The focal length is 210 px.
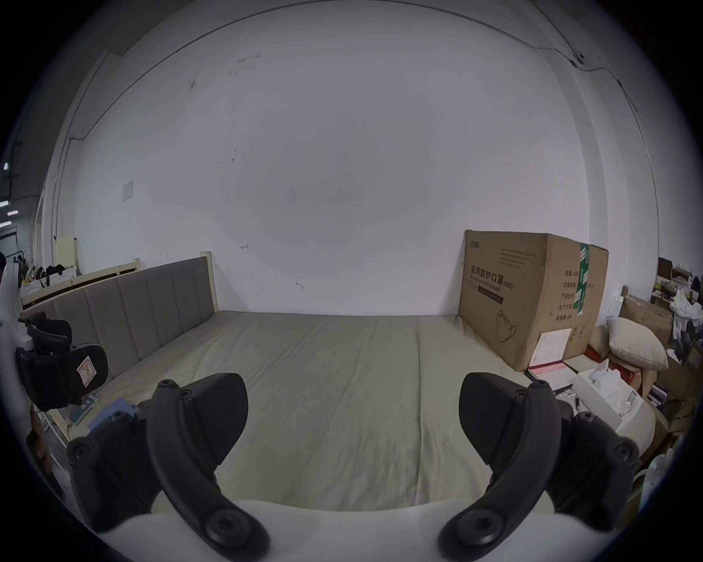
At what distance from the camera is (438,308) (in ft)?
3.738

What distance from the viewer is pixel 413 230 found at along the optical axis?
1.050 m

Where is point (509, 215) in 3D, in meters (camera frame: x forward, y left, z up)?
(0.998, -0.974, 0.407)

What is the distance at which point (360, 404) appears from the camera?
496mm

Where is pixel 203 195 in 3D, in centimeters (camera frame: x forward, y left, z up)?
(101.9, 92.9, 53.7)

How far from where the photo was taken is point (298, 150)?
3.159ft

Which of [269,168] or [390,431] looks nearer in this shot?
[390,431]

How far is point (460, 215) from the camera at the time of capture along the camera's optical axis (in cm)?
101.9

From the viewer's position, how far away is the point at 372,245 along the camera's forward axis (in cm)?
107.5

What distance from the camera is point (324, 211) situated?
1.039m

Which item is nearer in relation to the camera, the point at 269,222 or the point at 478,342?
the point at 478,342

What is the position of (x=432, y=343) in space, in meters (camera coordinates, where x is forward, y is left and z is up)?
(0.807, -0.340, -0.261)

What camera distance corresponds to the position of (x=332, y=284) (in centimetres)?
112.5

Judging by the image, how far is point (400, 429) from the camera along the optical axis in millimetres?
406

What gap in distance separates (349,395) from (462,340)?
0.583 m

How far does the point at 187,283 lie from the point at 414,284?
4.046 feet

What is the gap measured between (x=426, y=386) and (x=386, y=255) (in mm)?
698

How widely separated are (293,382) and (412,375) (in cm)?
37.7

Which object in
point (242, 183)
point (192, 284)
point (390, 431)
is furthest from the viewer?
point (242, 183)

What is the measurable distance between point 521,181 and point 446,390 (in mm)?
1319

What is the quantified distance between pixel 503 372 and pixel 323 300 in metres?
0.931

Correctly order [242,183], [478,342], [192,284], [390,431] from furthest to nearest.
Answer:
[242,183] > [192,284] > [478,342] > [390,431]
